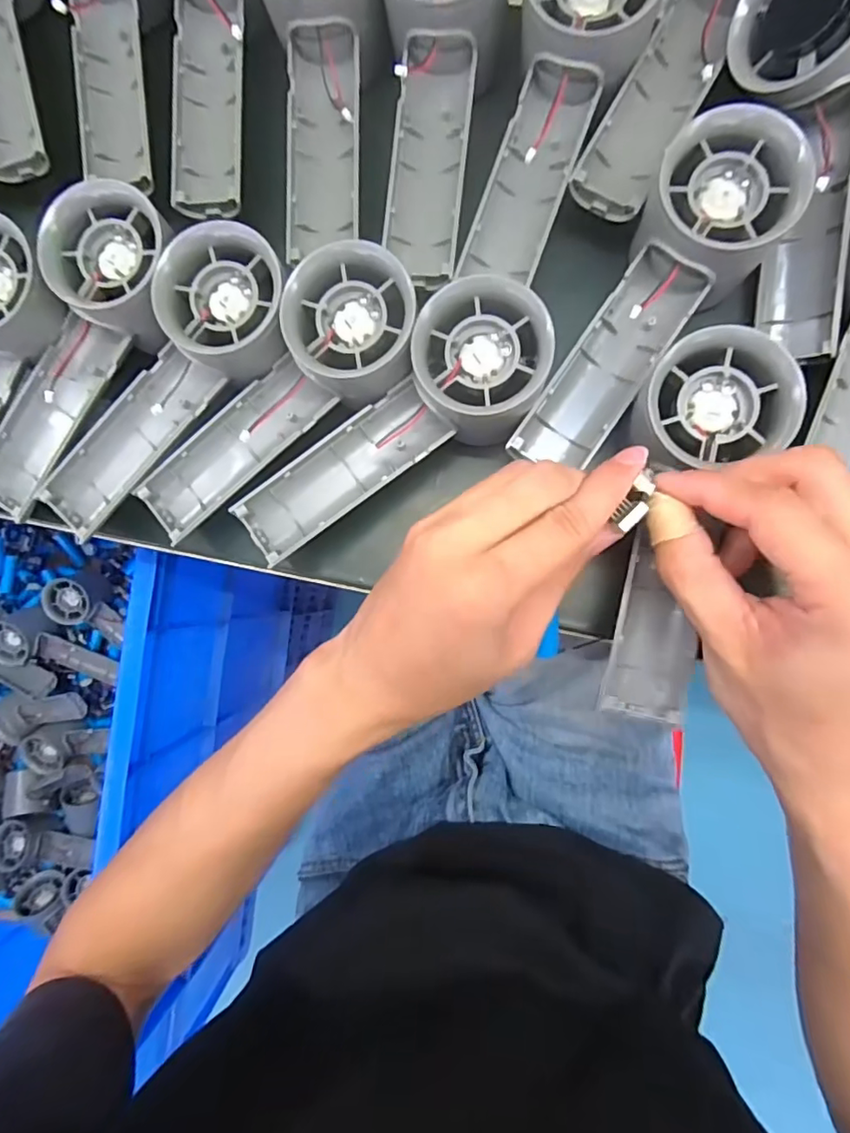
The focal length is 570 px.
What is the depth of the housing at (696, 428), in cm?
23.5
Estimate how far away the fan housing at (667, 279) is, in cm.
25.4
